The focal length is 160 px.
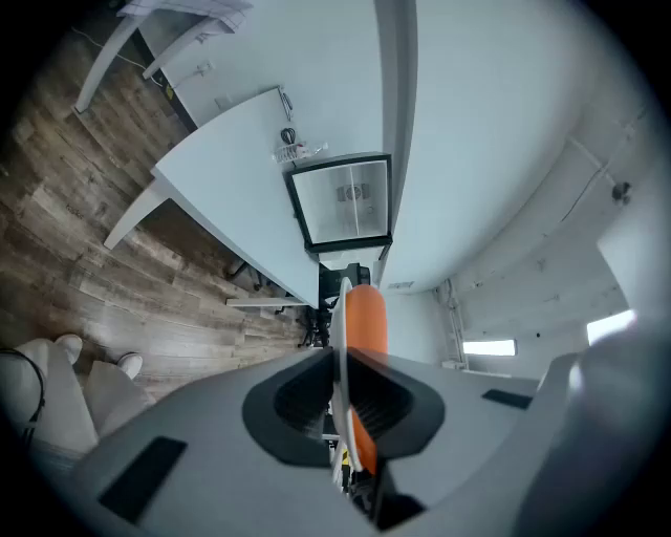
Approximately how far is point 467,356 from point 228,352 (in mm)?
3891

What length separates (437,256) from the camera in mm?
2156

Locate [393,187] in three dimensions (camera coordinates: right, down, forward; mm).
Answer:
(500, -720, 1251)

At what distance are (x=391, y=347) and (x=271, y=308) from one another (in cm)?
292.9

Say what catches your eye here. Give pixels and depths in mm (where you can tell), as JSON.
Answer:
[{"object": "plate", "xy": [339, 316]}, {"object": "carrot", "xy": [365, 316], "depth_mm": 134}]

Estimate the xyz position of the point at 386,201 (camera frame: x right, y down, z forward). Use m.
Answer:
(0.240, -0.326, 0.711)

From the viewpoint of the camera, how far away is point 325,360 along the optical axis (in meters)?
0.095

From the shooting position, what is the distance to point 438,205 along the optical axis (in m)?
1.283

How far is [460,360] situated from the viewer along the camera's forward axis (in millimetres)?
2590

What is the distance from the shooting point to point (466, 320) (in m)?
2.576

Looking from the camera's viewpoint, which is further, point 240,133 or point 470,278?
point 470,278

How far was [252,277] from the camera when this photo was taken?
4.723 feet

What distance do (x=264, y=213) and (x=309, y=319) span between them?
2.335 m

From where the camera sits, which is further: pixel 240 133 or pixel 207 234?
pixel 207 234

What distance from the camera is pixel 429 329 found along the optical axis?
3.337 m

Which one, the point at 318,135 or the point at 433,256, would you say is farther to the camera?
the point at 433,256

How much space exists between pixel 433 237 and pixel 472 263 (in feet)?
4.276

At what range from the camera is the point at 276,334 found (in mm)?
1740
